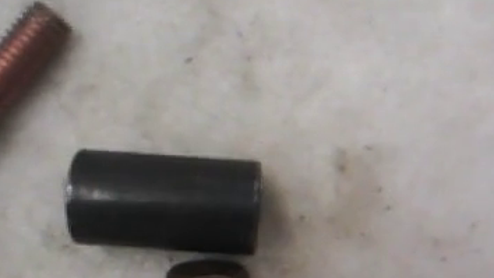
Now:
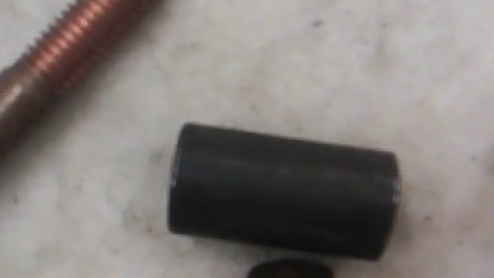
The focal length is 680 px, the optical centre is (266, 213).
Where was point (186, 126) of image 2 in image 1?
[79, 152]
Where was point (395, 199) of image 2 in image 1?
[256, 198]
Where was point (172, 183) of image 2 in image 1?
[67, 200]
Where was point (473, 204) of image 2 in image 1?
[343, 203]
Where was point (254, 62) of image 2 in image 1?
[143, 97]
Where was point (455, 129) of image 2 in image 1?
[319, 140]
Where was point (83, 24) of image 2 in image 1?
out of view
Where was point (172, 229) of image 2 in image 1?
[75, 241]
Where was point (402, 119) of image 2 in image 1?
[273, 135]
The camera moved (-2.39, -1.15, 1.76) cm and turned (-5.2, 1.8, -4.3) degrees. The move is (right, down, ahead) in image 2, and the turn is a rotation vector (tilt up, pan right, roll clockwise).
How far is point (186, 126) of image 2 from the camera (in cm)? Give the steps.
Same point in image 1: (79, 152)
Lens distortion: small
Without the rotation = (79, 152) rotated by (5.2, -1.8, 4.3) degrees = (61, 73)
Shift in x = 61 - 186 = -125 px
Pixels from centre = 61 - 266 = -205 px
Depth = (focal length * move right - pixels from centre * move ahead) / shift = (680 * (-2.39) - (-205) * 1.76) / (-125) = (-1625.2 - (-360.8)) / (-125) = -1264.4 / (-125) = 10.1 cm
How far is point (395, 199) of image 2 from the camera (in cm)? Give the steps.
Same point in image 1: (256, 198)
Lens distortion: small
Without the rotation = (256, 198) rotated by (5.2, -1.8, 4.3) degrees = (238, 134)
Shift in x = 238 - 395 = -157 px
Pixels from centre = 238 - 266 = -28 px
Depth = (focal length * move right - pixels from centre * move ahead) / shift = (680 * (-2.39) - (-28) * 1.76) / (-157) = (-1625.2 - (-49.28)) / (-157) = -1575.92 / (-157) = 10.0 cm
